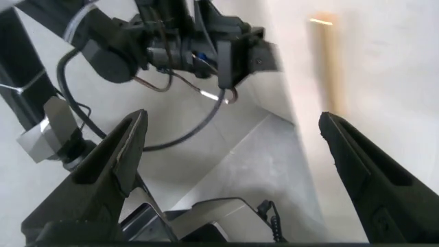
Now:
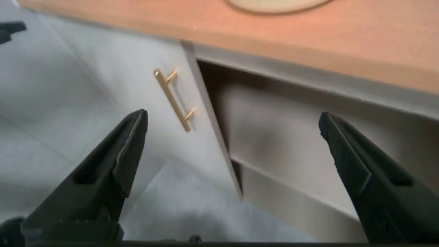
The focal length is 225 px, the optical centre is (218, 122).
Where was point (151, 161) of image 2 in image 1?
[252, 110]
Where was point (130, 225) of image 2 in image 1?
[226, 167]
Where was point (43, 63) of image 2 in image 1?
out of view
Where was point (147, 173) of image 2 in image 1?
[246, 122]
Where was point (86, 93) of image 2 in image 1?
hidden
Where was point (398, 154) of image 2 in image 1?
out of view
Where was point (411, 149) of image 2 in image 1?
out of view
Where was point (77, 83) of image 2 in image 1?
hidden
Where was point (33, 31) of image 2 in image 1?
out of view
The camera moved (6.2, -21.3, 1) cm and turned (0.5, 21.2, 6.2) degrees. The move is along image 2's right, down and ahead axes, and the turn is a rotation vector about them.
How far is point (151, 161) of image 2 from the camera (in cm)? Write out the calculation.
Match in image 1: (252, 110)
Lens distortion: small
Without the rotation = (252, 110) rotated by (-0.5, -21.2, -6.2) degrees = (166, 113)
Shift in y = 113 − 161 = -48 px
Pixels from centre = 113 − 122 = -9 px
Depth = (focal length × move down − pixels from centre × move ahead) ÷ shift = (225 × (-21.3) − (-9) × 1) ÷ (-48) = (-4792.5 − (-9)) ÷ (-48) = -4783.5 ÷ (-48) = 99.7 cm
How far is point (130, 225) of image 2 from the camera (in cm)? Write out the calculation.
Match in image 1: (226, 167)
Lens distortion: small
Without the rotation = (226, 167) rotated by (-0.5, -21.2, -6.2) degrees = (145, 175)
Shift in y = 175 − 225 = -50 px
Pixels from centre = 175 − 122 = 53 px
Depth = (focal length × move down − pixels from centre × move ahead) ÷ shift = (225 × (-21.3) − 53 × 1) ÷ (-50) = (-4792.5 − 53) ÷ (-50) = -4845.5 ÷ (-50) = 96.9 cm
